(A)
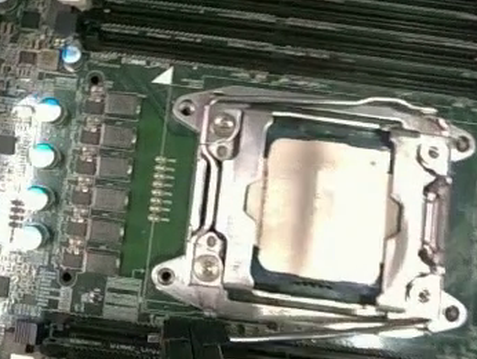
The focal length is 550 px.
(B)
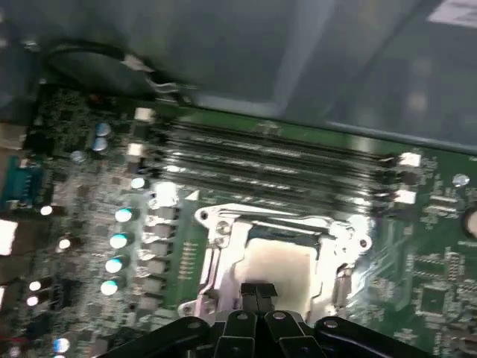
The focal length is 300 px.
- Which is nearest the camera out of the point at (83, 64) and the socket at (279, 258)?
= point at (83, 64)
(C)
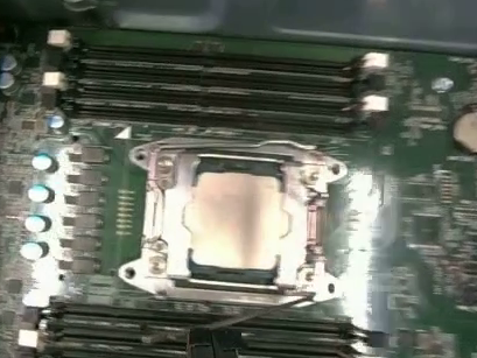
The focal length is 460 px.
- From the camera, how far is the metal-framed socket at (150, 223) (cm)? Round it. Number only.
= 22
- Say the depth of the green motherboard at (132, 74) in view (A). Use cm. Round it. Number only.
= 18
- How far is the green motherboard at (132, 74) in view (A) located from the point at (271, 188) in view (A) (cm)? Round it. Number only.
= 6
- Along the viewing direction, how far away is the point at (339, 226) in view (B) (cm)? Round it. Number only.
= 17
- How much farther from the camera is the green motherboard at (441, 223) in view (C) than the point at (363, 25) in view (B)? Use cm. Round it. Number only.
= 15
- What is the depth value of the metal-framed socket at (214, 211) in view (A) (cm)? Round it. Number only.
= 18
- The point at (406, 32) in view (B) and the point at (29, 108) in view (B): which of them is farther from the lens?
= point at (29, 108) in view (B)
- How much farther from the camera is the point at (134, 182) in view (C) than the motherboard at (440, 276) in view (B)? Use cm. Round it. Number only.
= 5
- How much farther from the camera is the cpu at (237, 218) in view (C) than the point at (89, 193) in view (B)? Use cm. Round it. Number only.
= 4
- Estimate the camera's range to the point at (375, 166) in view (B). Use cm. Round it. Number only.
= 17
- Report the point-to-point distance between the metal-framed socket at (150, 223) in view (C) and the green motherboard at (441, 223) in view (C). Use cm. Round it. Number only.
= 14
